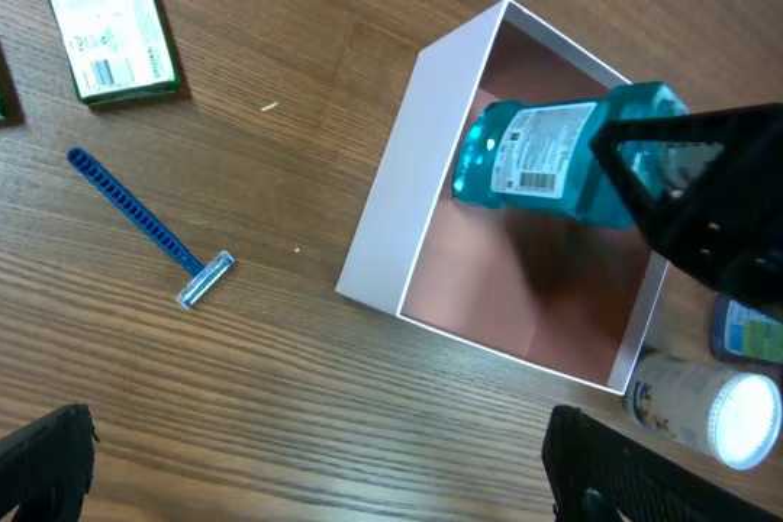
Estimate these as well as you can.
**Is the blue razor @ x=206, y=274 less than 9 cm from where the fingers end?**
no

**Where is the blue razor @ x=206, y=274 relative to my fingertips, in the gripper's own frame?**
7.2 cm to the left, 6.6 cm down and 19.4 cm forward

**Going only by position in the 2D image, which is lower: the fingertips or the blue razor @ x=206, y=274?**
the fingertips

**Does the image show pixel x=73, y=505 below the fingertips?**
yes

